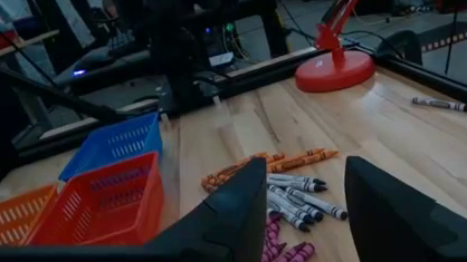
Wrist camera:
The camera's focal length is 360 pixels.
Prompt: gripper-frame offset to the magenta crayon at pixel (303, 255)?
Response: Right 0.5 inches / down 6.5 inches / forward 5.7 inches.

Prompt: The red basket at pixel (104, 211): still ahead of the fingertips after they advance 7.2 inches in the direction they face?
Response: Yep.

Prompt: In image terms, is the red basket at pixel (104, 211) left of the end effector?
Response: Yep.

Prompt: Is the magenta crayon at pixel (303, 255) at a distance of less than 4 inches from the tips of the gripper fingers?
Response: Nope.

